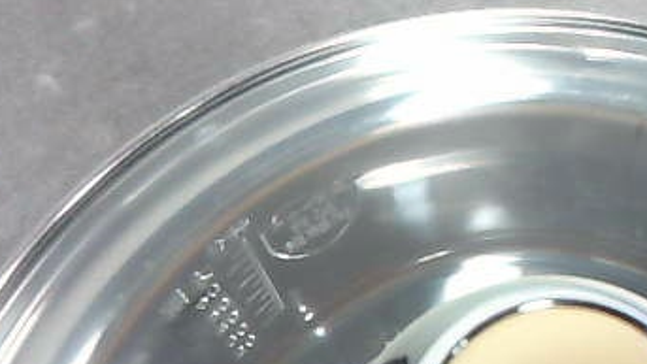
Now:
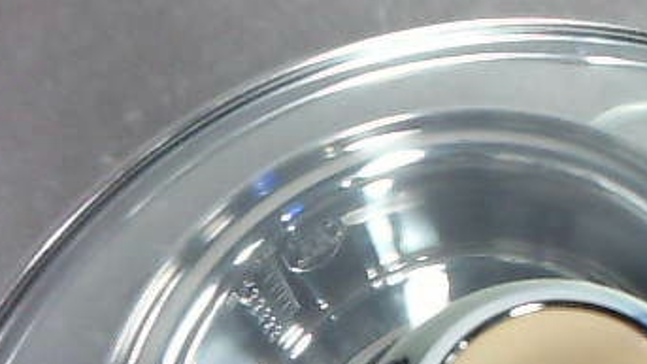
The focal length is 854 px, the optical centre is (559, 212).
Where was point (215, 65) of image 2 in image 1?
out of view
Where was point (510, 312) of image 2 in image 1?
moved
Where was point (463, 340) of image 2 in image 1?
moved
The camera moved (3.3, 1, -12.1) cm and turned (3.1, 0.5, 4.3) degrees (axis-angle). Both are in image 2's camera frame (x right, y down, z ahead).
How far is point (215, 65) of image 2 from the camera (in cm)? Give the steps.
Same point in image 1: out of view, so can't triangulate
Estimated depth ≈ 52.8 cm
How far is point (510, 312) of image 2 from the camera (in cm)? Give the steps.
Same point in image 1: it moved, so can't triangulate
Estimated depth ≈ 11.3 cm
